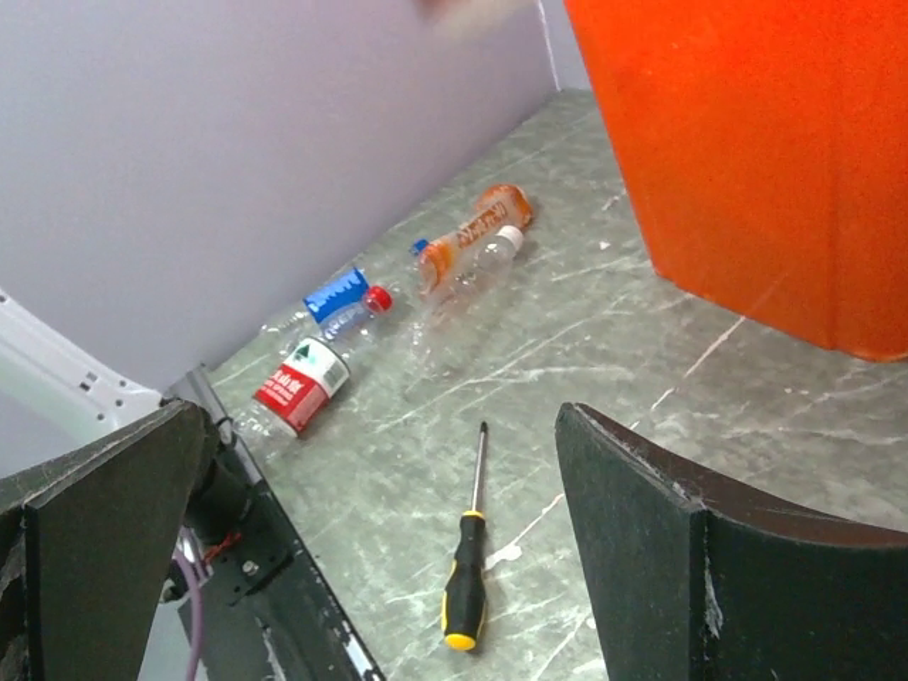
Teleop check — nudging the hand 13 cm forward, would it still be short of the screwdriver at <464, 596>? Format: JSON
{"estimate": false}
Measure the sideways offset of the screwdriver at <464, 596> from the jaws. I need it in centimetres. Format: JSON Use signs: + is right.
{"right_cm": 4.9}
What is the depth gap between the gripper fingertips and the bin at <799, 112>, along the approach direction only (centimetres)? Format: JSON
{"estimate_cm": 24.0}
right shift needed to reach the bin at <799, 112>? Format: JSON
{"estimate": true}
